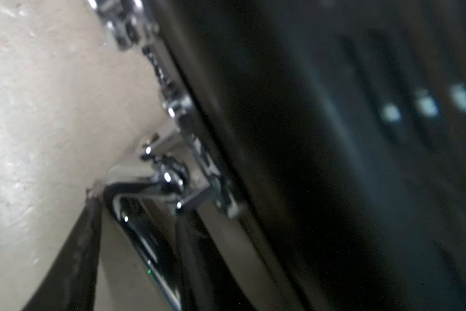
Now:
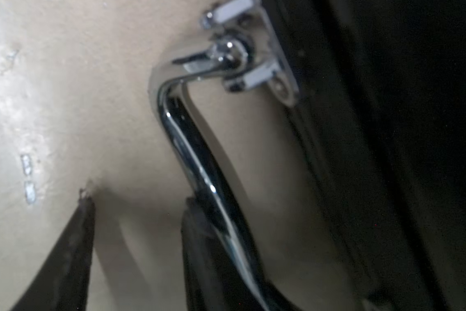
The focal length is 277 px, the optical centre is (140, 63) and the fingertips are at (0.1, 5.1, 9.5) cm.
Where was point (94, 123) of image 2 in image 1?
[42, 170]
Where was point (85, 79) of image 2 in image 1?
[33, 127]
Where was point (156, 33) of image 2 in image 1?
[104, 80]
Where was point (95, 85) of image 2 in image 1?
[44, 132]
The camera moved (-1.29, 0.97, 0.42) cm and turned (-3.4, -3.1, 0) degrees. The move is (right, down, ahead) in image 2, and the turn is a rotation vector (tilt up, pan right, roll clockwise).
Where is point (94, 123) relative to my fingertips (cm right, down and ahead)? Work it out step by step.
Same point in image 1: (42, 170)
Lens distortion: small
With the camera's turn undone = (42, 170) rotated by (3.4, 3.1, 0) degrees = (60, 150)
Parallax in x = 60 - 94 = -34 px
Pixels from centre = 60 - 140 = -80 px
Depth = (focal length * move right - pixels from centre * move ahead) / parallax = (277 * (-1.29) - (-80) * 0.42) / (-34) = (-357.33 - (-33.6)) / (-34) = -323.73 / (-34) = 9.5 cm
Right of the camera ~ -1.6 cm
Down from the camera ~ 1.9 cm
From the fingertips = (right, down, depth) - fingertips = (-1.6, 1.9, 9.5) - (0.1, 5.1, 9.5) = (-1.7, -3.2, 0.0) cm
Would closing now pinch that exact spot? no
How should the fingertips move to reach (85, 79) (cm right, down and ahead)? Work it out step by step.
Same point in image 1: (33, 127)
Lens distortion: small
With the camera's turn undone = (33, 127) rotated by (3.4, 3.1, 0) degrees = (51, 109)
Parallax in x = 51 - 85 = -34 px
Pixels from centre = 51 - 140 = -89 px
Depth = (focal length * move right - pixels from centre * move ahead) / parallax = (277 * (-1.29) - (-89) * 0.42) / (-34) = (-357.33 - (-37.38)) / (-34) = -319.95 / (-34) = 9.4 cm
Right of the camera = (x - centre x) * depth / focal length = (85 - 140) * 9.4 / 277 = -1.9 cm
Down from the camera = (y - centre y) * depth / focal length = (79 - 63) * 9.4 / 277 = 0.5 cm
From the fingertips = (right, down, depth) - fingertips = (-1.9, 0.5, 9.4) - (0.1, 5.1, 9.5) = (-2.0, -4.6, -0.1) cm
Would closing now pinch that exact spot? no
